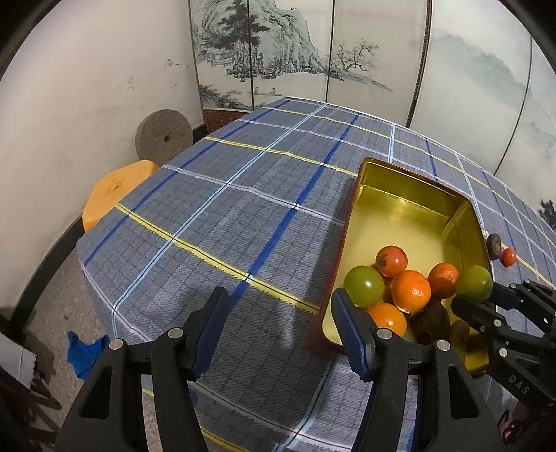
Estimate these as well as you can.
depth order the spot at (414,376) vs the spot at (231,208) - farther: the spot at (231,208)
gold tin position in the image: (410,181)
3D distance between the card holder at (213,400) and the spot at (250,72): not found
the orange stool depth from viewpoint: 21.6 inches
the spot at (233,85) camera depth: 45.9 inches
